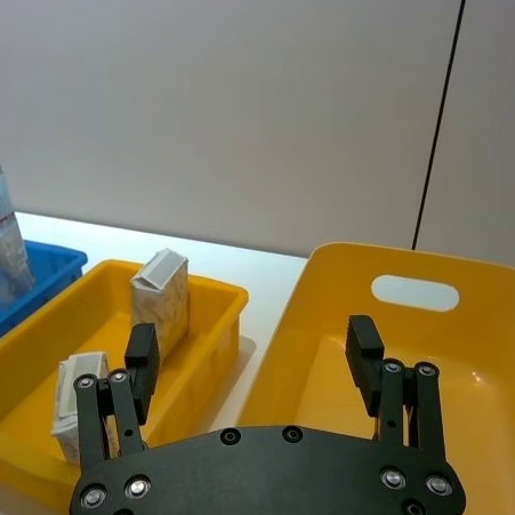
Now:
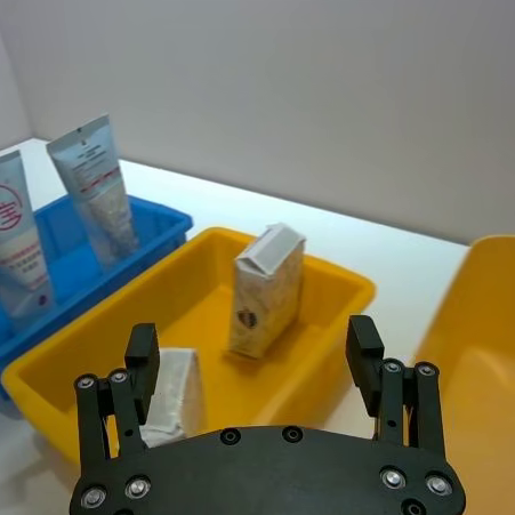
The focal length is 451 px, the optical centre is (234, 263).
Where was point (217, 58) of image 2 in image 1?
[96, 114]
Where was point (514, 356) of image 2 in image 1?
hidden
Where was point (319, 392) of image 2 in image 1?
[211, 384]
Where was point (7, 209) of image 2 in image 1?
out of view
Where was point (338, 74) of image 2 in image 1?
[203, 127]
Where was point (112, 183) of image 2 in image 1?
[8, 227]
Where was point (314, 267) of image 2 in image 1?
[197, 284]
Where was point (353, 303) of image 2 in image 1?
[229, 309]
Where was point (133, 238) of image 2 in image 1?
[30, 277]
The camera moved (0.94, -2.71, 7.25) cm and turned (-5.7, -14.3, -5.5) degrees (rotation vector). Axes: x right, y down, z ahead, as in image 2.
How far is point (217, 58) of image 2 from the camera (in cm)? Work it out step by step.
Same point in image 1: (96, 114)
Lens distortion: small
Corrected for the turn = (96, 114) rotated by (5.7, 14.3, 5.5) degrees = (226, 62)
Shift in x = 226 - 217 = 9 px, too small to triangulate
Estimated depth: about 58.7 cm
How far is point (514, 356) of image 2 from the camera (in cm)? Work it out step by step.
Same point in image 1: hidden, so can't triangulate
Estimated depth: about 36.8 cm
